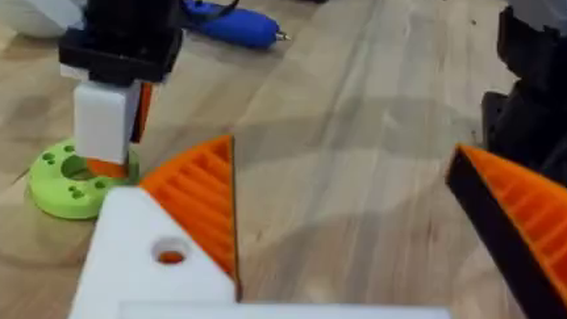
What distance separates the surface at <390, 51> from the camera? Approximately 67.0 cm
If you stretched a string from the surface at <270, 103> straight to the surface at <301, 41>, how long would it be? Approximately 17.2 cm
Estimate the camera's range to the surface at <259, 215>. Approximately 39.7 cm
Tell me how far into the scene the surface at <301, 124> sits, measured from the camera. Approximately 50.9 cm
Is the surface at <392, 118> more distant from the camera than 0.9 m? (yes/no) No
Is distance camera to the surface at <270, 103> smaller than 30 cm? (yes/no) No
